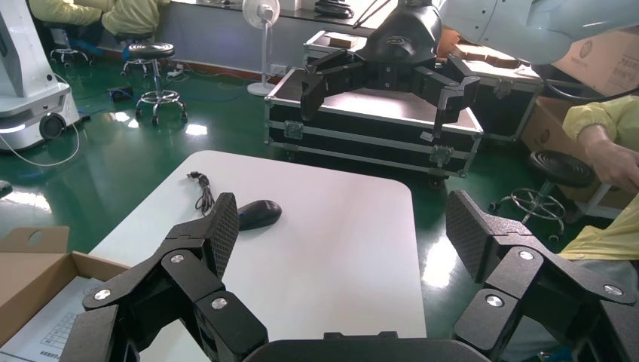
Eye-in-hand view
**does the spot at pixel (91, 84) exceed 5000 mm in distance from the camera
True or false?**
False

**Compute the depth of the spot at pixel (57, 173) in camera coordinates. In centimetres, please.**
Approximately 190.2 cm.

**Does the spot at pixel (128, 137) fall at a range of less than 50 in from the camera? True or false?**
False

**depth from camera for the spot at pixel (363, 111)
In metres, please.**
Its depth is about 1.950 m.

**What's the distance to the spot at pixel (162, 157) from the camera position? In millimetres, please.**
I'd say 2134 mm.

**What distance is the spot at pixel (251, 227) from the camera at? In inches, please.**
Somewhere near 26.5 in.

